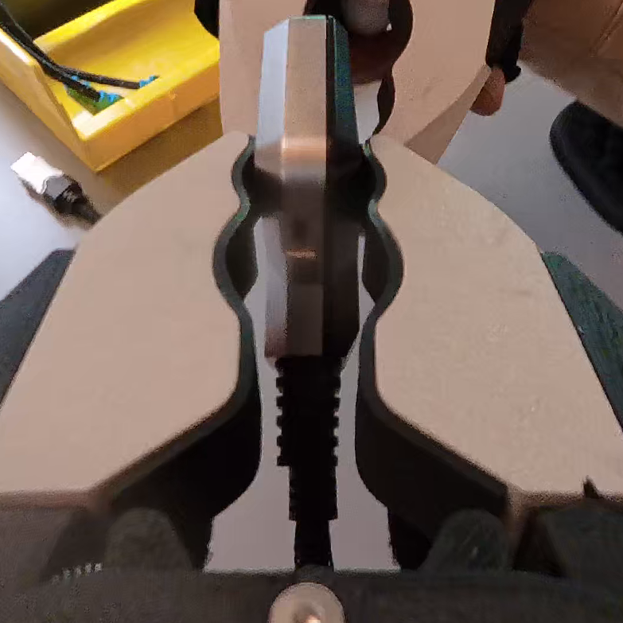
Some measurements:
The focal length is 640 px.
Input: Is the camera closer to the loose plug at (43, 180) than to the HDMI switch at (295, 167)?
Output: no
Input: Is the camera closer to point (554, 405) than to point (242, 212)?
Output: yes
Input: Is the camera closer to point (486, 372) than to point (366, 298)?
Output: yes
